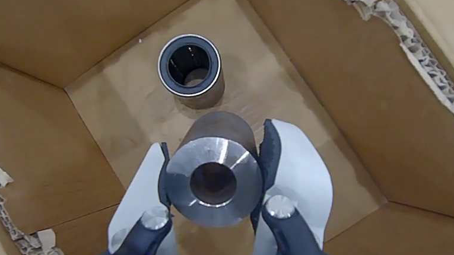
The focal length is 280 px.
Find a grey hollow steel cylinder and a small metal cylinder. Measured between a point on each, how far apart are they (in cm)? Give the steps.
Grey hollow steel cylinder: at (213, 177), depth ≈ 10.2 cm
Small metal cylinder: at (190, 71), depth ≈ 28.5 cm
Gap across the image ≈ 9.2 cm
Depth gap = 28.5 − 10.2 = 18.3 cm
Total distance = √(gap across the image² + depth gap²) = √(9.2² + 18.3²) = 20.5 cm
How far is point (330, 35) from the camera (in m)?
0.193
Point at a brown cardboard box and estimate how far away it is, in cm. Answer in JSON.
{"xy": [422, 14], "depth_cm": 12.6}
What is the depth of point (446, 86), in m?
0.130
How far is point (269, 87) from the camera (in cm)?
28.6
